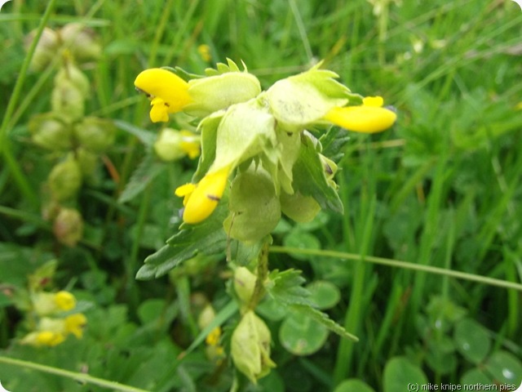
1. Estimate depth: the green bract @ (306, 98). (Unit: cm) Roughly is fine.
15
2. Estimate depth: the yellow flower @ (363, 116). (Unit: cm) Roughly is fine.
14
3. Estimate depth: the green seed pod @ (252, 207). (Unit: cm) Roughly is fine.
15
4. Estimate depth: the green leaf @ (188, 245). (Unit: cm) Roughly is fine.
16
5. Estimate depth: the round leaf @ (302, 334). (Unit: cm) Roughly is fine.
23
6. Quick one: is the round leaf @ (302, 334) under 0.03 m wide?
yes
